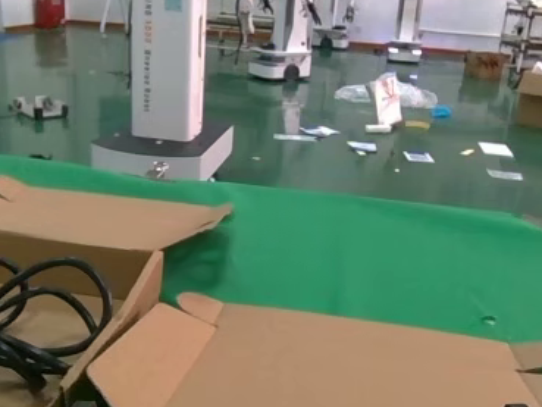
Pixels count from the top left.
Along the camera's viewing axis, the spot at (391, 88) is 4.74 m out.
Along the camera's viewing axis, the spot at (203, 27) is 2.61 m out.
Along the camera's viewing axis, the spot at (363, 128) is 4.27 m out.
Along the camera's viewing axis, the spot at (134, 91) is 2.62 m out.
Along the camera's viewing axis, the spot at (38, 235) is 0.50 m out.
